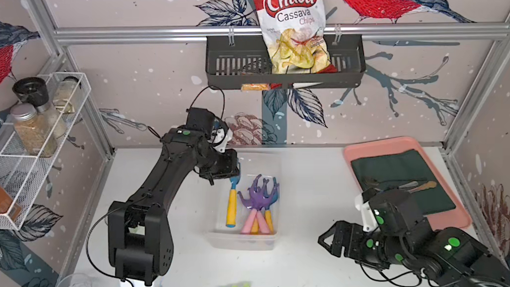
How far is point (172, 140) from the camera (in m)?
0.730
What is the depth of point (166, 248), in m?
0.606
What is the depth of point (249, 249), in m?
0.992
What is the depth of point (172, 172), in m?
0.657
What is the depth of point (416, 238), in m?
0.557
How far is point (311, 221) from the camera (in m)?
0.988
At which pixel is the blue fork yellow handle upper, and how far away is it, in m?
(269, 201), 1.049 m
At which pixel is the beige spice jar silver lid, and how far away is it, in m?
(36, 128), 0.730 m
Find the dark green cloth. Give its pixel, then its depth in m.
(405, 172), 1.151 m
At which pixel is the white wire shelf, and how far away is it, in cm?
(38, 132), 73.5 cm
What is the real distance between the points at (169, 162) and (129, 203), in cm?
11.6
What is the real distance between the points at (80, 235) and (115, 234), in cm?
58.1
